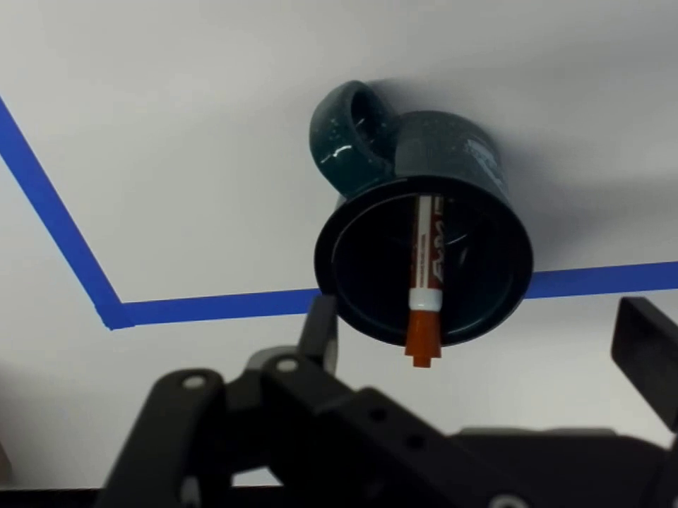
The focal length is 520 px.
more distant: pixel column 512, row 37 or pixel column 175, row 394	Pixel column 512, row 37
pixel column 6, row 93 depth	0.327 m
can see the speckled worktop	No
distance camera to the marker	0.262 m
